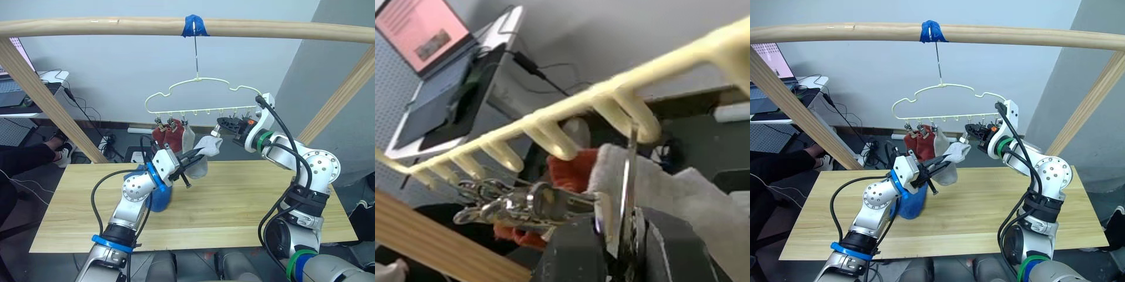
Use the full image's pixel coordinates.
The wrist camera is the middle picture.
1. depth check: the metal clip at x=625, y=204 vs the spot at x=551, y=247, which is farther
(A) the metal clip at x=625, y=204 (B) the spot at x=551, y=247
A
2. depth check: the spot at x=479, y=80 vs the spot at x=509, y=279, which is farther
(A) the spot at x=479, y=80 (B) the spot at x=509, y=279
A
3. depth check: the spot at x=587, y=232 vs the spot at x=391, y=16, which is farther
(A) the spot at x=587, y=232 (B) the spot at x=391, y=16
B
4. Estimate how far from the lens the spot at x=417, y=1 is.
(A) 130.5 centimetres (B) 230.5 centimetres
A
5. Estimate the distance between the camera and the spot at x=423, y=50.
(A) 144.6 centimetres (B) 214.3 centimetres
A
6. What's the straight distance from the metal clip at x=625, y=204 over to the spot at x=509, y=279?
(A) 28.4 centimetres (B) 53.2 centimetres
B
